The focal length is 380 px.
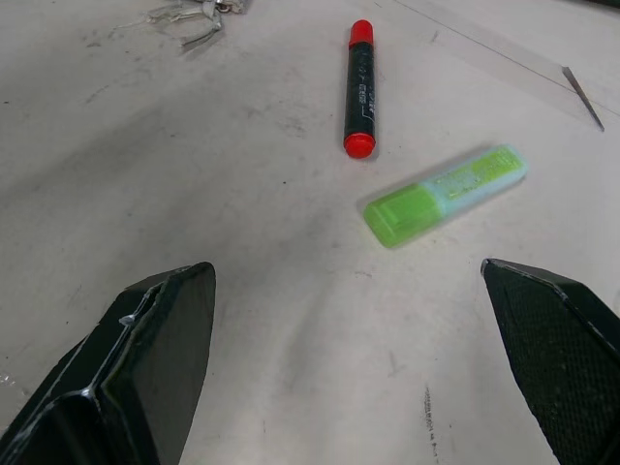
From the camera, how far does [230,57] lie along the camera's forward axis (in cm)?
25.2

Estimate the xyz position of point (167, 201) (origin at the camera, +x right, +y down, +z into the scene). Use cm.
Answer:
(-7.0, -1.6, 19.3)

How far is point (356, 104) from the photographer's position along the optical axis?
0.743 ft

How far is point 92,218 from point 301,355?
11.9 centimetres

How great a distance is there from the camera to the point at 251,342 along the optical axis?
162mm

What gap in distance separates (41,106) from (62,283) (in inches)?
4.51

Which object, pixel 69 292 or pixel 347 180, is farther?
pixel 347 180

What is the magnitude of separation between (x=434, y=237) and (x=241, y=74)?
0.158m

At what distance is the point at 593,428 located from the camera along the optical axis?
6.3 cm

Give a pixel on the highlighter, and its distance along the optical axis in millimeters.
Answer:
(447, 194), 205 millimeters

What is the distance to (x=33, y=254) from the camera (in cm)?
17.2

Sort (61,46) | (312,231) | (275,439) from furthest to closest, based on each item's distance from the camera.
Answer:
(61,46) > (312,231) > (275,439)

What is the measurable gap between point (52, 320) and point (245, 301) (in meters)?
0.081

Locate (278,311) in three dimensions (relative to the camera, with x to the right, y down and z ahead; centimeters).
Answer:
(-1.2, 3.5, 17.1)

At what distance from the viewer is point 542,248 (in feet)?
0.647

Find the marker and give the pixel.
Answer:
(360, 86)

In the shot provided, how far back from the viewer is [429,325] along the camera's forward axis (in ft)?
0.566

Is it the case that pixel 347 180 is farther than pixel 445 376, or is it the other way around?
pixel 347 180

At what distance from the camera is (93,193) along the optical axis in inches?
7.51
